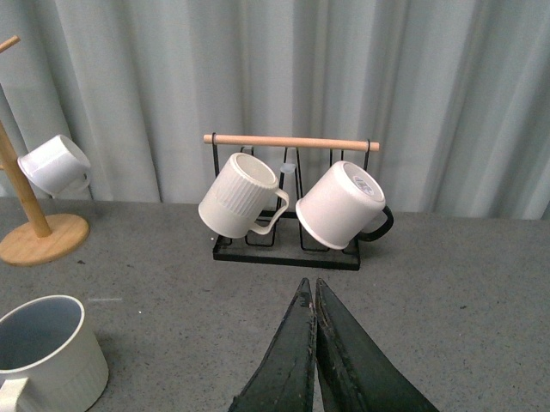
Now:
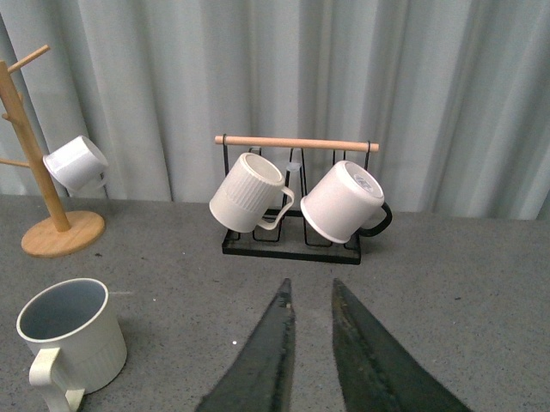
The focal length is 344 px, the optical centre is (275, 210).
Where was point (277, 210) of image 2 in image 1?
[271, 212]
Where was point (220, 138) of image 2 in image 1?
[209, 137]
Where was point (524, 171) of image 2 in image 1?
[529, 169]
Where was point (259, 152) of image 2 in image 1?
[251, 151]
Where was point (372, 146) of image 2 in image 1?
[372, 145]
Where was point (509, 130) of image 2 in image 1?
[515, 127]
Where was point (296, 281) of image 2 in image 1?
[292, 290]
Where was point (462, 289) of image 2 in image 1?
[467, 297]
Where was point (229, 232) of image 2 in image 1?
[219, 237]
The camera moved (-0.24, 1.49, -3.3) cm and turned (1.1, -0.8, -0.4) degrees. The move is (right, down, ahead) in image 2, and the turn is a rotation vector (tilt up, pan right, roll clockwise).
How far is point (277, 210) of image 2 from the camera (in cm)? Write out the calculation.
Match in image 1: (271, 212)
Lens distortion: small
Without the rotation = (271, 212) rotated by (-1.1, 0.8, 0.4) degrees = (276, 219)
Disparity in y = 219 - 210 = 9 px, too small to triangulate
Depth by eye ~ 58.2 cm
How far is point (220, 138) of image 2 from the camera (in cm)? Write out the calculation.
Match in image 1: (209, 137)
Lens distortion: small
Without the rotation = (209, 137) rotated by (-1.1, 0.8, 0.4) degrees = (215, 144)
Disparity in y = 144 - 138 = 6 px, too small to triangulate
Depth by eye ~ 52.7 cm
